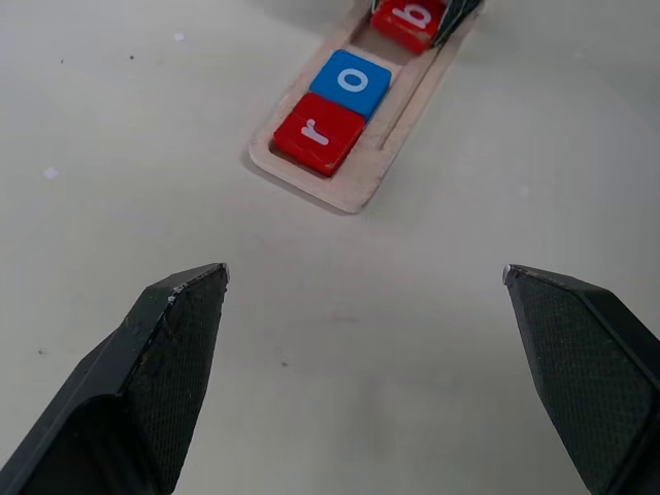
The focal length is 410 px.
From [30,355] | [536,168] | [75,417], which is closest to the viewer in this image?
[75,417]

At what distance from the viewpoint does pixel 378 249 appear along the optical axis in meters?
0.165

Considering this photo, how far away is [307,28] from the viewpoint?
20.6cm

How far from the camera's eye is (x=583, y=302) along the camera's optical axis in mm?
73

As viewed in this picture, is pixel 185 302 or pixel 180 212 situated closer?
pixel 185 302

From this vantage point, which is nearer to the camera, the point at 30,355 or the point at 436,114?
the point at 30,355

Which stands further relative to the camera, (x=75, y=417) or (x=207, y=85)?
(x=207, y=85)

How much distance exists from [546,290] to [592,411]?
0.081 feet

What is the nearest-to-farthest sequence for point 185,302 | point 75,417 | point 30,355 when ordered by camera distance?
point 75,417, point 185,302, point 30,355

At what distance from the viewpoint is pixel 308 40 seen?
0.202 meters

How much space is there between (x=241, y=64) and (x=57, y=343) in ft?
0.474

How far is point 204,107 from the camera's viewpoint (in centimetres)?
18.5

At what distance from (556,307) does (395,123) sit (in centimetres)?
12.5

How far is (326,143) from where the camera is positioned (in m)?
0.172

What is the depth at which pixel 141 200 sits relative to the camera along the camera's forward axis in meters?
0.168

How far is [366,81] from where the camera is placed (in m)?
0.186

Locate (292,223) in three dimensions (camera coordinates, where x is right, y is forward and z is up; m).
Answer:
(-0.015, 0.168, 0.011)

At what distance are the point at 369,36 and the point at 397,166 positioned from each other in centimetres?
7.8

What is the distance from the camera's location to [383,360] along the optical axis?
14.9 cm

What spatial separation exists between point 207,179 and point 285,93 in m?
0.056

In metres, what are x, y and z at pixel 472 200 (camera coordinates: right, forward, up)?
(0.061, 0.174, 0.021)

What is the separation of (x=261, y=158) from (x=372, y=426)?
0.116 metres

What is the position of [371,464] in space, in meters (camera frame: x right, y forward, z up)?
(0.014, 0.135, -0.072)
